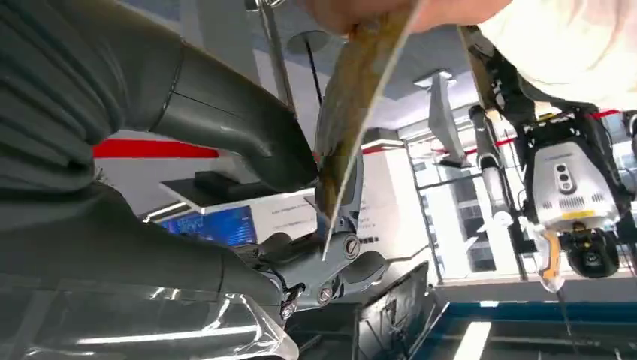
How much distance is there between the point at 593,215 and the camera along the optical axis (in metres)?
1.35

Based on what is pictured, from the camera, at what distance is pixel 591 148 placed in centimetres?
138.4

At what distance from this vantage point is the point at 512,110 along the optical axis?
59.15 inches

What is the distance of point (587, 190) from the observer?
135.0 centimetres

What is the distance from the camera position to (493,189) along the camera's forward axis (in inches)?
63.02

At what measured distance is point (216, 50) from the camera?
43.35 inches

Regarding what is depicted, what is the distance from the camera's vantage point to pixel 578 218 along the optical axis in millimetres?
1392
